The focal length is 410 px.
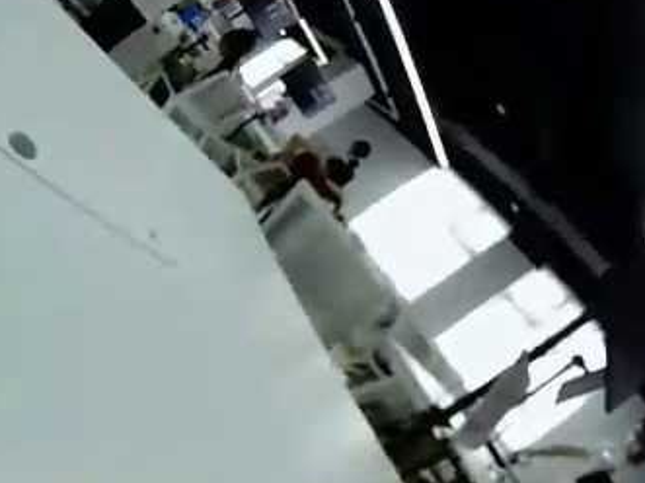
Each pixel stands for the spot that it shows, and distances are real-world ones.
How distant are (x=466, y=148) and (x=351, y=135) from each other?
222.7cm

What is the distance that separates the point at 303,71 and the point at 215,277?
316.2 cm

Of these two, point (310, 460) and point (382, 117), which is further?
point (382, 117)

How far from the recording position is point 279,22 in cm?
305.2

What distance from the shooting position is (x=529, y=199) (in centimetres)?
400.3

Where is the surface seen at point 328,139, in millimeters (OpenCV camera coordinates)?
(42, -1636, 6481)

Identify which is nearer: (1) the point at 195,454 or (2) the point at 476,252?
(1) the point at 195,454

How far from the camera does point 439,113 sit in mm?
4885

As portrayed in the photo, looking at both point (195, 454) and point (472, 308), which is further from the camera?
point (472, 308)

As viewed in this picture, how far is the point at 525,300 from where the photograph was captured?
4.34 meters

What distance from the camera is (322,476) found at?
432mm

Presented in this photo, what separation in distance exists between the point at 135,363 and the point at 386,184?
556.7 cm

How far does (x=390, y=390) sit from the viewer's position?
207.9 centimetres

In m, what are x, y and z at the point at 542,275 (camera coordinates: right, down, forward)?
(2.599, 0.342, 4.400)

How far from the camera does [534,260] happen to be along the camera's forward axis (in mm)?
4541

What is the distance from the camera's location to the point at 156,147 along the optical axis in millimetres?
735

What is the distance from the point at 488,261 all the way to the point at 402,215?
132.7 cm
